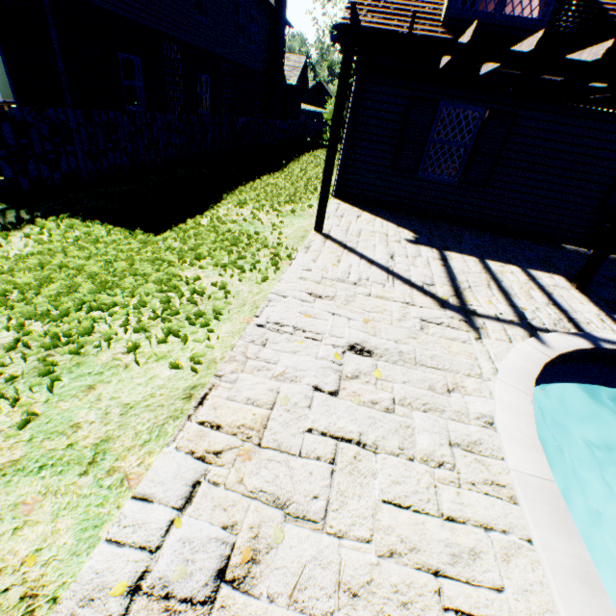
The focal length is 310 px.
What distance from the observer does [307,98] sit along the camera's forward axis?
55.9 m

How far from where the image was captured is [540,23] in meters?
6.27

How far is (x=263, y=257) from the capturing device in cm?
480

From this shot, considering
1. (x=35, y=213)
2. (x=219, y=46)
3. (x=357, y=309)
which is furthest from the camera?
(x=219, y=46)

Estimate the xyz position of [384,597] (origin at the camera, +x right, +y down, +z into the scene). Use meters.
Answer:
(0.38, 1.45, 1.54)

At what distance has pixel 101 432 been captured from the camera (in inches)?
82.4

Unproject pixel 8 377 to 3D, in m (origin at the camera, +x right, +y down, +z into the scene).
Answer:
(-2.24, 0.52, 2.30)

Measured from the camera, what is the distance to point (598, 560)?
415 cm

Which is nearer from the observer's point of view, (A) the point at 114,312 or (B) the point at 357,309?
(A) the point at 114,312

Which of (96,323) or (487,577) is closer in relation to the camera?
(487,577)

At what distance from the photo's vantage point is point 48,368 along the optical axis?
239 cm

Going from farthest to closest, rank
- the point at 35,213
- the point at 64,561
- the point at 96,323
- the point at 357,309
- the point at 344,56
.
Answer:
the point at 35,213, the point at 344,56, the point at 357,309, the point at 96,323, the point at 64,561

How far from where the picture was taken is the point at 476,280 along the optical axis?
5.15 metres

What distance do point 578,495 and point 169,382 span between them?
6411 mm

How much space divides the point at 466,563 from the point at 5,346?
362cm

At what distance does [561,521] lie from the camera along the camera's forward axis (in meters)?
1.95

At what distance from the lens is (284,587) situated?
4.98 ft

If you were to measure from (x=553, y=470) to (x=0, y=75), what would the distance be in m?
25.9

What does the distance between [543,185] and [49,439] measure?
9971 millimetres

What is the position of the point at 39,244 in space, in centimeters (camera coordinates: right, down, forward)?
(-355, -84, 408)

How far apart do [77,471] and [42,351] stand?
50.1 inches

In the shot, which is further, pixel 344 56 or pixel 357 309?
pixel 344 56

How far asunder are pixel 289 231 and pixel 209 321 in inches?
129
